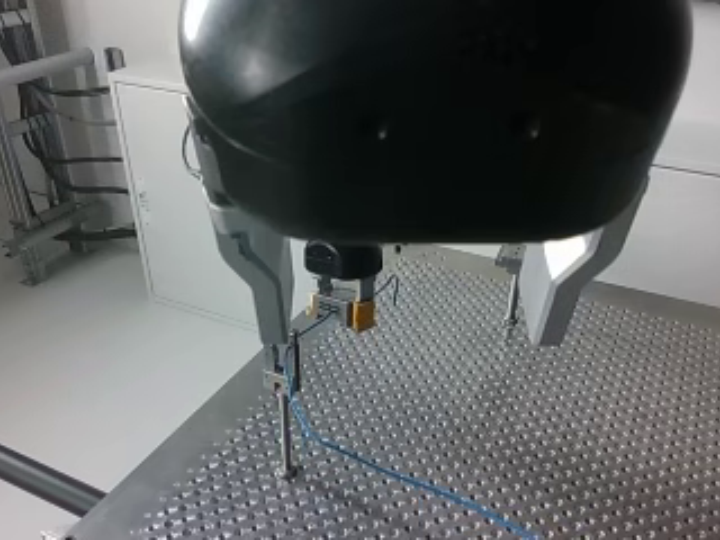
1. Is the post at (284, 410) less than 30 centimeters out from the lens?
No
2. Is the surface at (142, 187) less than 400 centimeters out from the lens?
Yes
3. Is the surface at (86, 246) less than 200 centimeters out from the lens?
No
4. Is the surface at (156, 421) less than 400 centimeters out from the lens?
Yes
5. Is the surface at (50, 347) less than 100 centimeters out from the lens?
No
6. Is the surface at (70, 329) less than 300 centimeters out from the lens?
Yes
